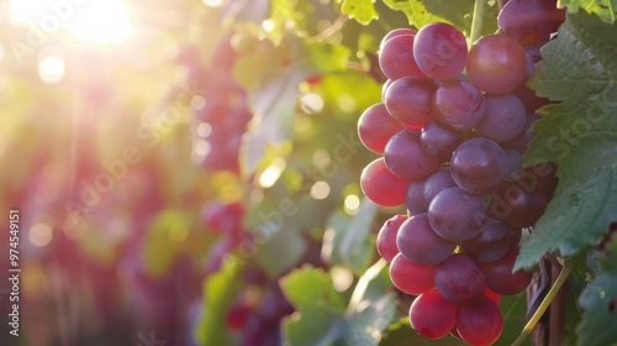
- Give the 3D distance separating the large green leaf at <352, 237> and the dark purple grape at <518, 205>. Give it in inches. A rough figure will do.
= 10
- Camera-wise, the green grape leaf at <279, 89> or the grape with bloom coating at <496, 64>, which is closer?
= grape with bloom coating
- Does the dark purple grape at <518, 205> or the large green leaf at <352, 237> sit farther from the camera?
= large green leaf
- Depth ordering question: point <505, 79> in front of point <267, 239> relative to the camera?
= Yes.
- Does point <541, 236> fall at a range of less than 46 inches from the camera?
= Yes.
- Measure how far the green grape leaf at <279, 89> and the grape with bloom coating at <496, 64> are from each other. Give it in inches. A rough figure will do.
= 13
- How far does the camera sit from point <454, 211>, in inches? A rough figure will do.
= 20
